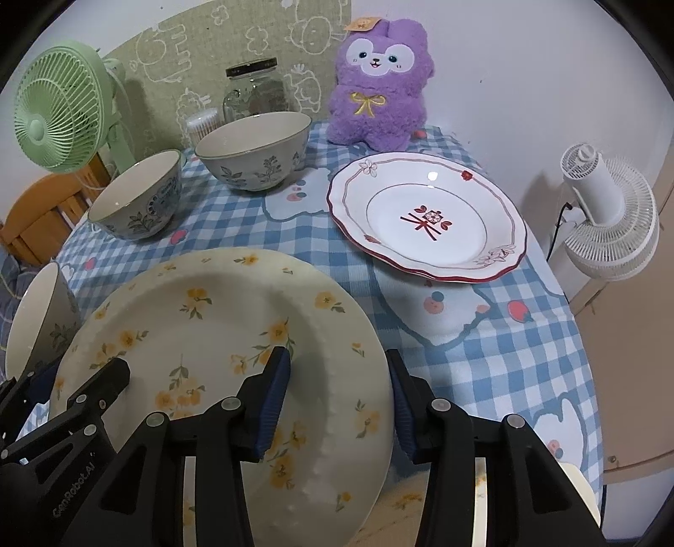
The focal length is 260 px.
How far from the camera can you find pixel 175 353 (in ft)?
0.461

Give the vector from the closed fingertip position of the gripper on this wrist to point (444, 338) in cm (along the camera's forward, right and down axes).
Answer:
(3.3, 7.3, -0.4)

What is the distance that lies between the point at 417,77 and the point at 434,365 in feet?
1.102

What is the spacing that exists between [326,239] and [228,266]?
0.093m

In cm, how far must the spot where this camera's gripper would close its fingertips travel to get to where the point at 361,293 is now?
6.9

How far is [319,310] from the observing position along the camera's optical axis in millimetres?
128

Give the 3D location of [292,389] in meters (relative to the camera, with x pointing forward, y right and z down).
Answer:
(0.116, -0.020, 0.048)

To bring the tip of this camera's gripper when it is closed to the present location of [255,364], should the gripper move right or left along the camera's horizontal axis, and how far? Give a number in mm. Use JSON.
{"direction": "left", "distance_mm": 45}

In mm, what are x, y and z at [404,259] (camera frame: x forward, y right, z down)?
(162, 44, -19)

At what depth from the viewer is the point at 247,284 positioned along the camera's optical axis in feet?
0.481

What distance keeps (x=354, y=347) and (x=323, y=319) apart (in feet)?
0.071

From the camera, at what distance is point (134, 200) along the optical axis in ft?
0.560

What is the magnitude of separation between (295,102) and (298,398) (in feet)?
1.440

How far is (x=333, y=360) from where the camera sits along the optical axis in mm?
108

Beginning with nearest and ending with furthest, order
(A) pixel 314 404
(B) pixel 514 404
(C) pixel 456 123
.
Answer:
(A) pixel 314 404
(B) pixel 514 404
(C) pixel 456 123

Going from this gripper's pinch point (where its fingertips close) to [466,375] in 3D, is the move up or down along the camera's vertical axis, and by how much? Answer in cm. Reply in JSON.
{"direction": "down", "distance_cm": 1.9}

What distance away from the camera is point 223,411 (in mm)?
70

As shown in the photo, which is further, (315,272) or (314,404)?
(315,272)

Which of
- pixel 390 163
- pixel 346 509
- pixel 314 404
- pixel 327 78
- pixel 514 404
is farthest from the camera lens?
pixel 327 78

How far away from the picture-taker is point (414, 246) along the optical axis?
204 millimetres

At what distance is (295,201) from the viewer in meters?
0.251

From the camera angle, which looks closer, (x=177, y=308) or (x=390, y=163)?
(x=177, y=308)

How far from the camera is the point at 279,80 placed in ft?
0.883

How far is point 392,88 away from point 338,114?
81 millimetres

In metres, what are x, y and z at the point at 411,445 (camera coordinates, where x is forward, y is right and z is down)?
(0.068, 0.024, 0.049)

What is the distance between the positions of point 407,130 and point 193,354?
34.6 cm

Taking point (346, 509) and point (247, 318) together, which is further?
point (247, 318)
